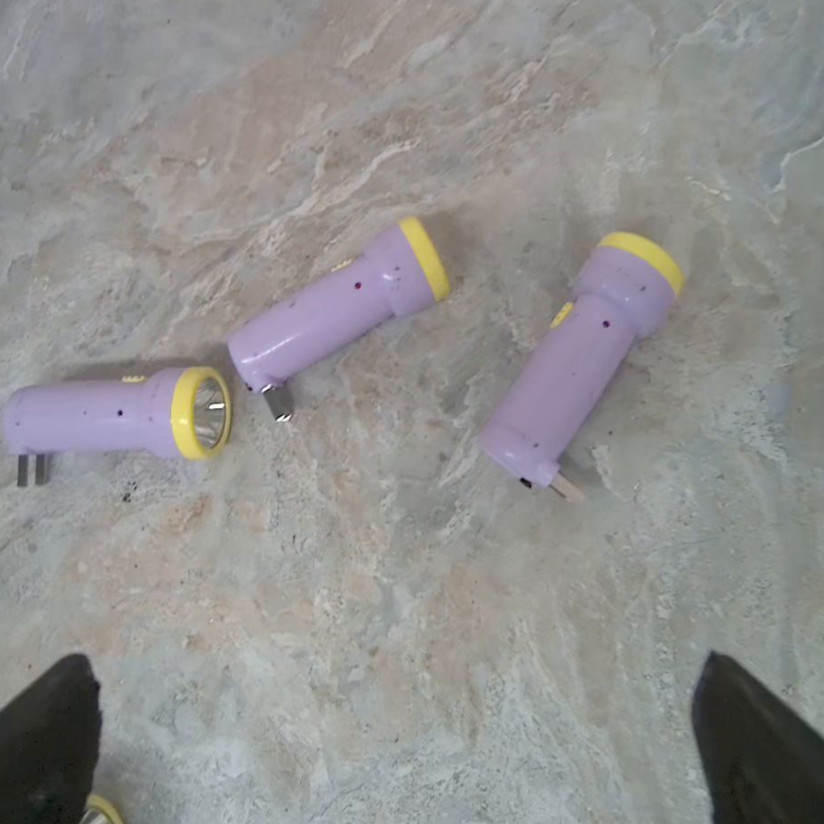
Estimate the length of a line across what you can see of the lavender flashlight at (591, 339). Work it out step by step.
Physical size ≈ 12.5 cm
Endpoints: (522, 482), (641, 237)
Size in pixels = sqrt((641 - 522)^2 + (482 - 237)^2) = 272 px
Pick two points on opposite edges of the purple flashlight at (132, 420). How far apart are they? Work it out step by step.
Physical size ≈ 12.6 cm
Endpoints: (5, 439), (229, 406)
Size in pixels = sqrt((229 - 5)^2 + (439 - 406)^2) = 226 px
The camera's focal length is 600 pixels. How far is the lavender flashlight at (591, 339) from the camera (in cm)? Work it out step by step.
Depth = focal length * physical size / size in pixels = 600 * 12.5 / 272 = 27.6 cm
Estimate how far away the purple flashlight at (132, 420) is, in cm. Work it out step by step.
Depth = focal length * physical size / size in pixels = 600 * 12.6 / 226 = 33.5 cm
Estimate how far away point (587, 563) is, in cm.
29.0
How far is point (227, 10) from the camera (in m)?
0.481
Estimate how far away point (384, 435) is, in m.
0.330
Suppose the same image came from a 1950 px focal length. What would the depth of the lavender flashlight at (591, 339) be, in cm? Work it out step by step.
Depth = focal length * physical size / size in pixels = 1950 * 12.5 / 272 = 89.6 cm
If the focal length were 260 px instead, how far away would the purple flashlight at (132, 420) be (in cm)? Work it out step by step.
Depth = focal length * physical size / size in pixels = 260 * 12.6 / 226 = 14.5 cm
